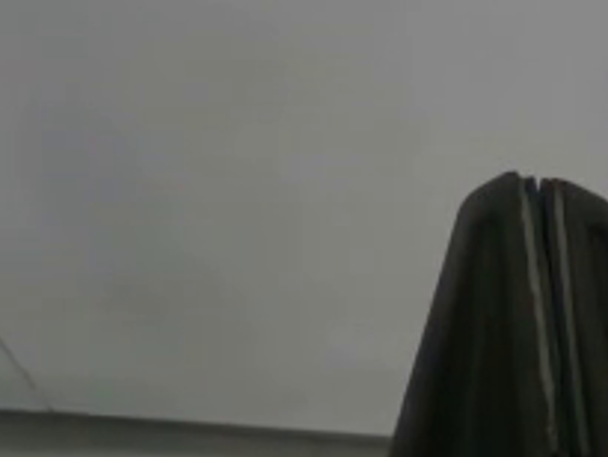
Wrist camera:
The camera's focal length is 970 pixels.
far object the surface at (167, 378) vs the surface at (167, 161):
surface at (167, 378)
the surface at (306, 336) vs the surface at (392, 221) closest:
surface at (392, 221)
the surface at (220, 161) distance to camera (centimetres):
52.6
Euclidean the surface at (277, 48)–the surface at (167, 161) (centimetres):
10.7
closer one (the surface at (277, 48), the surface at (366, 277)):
surface at (277, 48)
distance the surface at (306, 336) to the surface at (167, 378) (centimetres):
12.4
